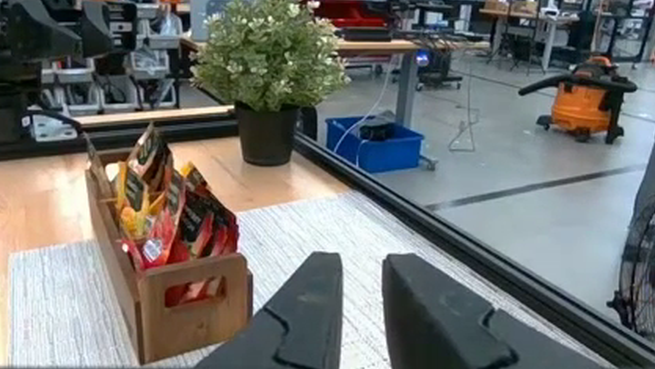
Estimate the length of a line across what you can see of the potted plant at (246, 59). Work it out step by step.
Physical span ≈ 14.5 cm
Opposite edges: (210, 32), (309, 106)
Span in pixels = √((309 - 210)² + (106 - 32)²) = 124 px
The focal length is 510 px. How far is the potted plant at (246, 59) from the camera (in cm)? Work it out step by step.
Depth = focal length · physical span / span in pixels = 510 · 14.5 / 124 = 59.6 cm
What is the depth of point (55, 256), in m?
0.44
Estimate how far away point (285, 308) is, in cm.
7.5
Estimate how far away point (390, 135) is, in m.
3.34
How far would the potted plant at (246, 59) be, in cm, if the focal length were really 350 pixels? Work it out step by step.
Depth = focal length · physical span / span in pixels = 350 · 14.5 / 124 = 40.9 cm
